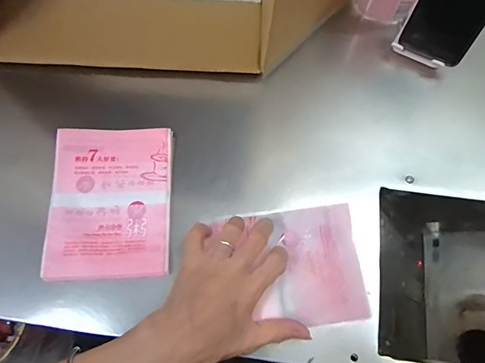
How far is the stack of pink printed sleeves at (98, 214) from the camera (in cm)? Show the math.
Opposite edges: (106, 129), (106, 279)
True size ≈ 16.0 cm
Size in the image = 279 - 129 = 150 px
Focal length ≈ 370 px
Distance = focal length * true size / size in the image = 370 * 16.0 / 150 = 39.5 cm
